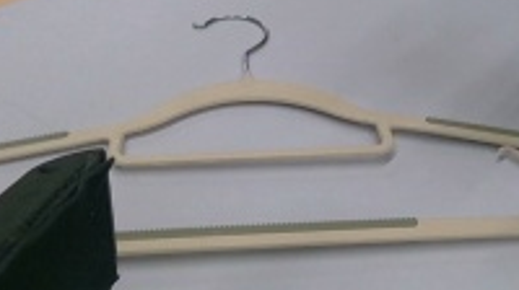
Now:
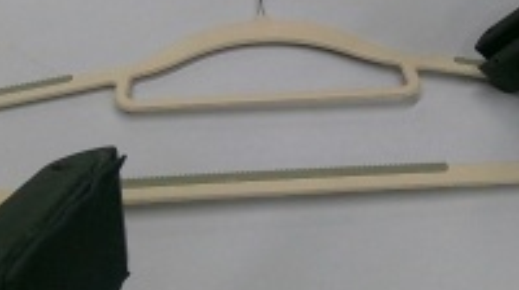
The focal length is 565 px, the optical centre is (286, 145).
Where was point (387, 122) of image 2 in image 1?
[363, 179]
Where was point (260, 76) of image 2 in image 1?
[245, 134]
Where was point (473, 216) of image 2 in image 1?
[441, 269]
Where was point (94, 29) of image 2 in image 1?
[90, 87]
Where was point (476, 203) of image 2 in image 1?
[444, 257]
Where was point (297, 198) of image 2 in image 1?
[277, 251]
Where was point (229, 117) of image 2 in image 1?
[215, 173]
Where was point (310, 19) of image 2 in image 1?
[293, 79]
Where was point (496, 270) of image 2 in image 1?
out of view
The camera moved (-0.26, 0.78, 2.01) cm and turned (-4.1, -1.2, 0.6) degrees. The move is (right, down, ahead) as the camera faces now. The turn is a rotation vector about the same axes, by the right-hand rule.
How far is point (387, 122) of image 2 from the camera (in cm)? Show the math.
In image 1: (363, 179)
Lens distortion: small
Without the rotation = (363, 179) rotated by (4.1, 1.2, -0.6) degrees = (375, 138)
Parallax in y = 138 − 122 = 16 px
Pixels from centre = 138 − 145 = -7 px
Depth = (focal length × move down − pixels from centre × move ahead) ÷ parallax = (565 × 0.78 − (-7) × 2.01) ÷ 16 = (440.7 − (-14.07)) ÷ 16 = 454.77 ÷ 16 = 28.4 cm
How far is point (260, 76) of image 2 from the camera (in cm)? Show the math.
In image 1: (245, 134)
Lens distortion: small
Without the rotation = (245, 134) rotated by (4.1, 1.2, -0.6) degrees = (256, 94)
Parallax in y = 94 − 76 = 18 px
Pixels from centre = 94 − 145 = -51 px
Depth = (focal length × move down − pixels from centre × move ahead) ÷ parallax = (565 × 0.78 − (-51) × 2.01) ÷ 18 = (440.7 − (-102.51)) ÷ 18 = 543.21 ÷ 18 = 30.2 cm
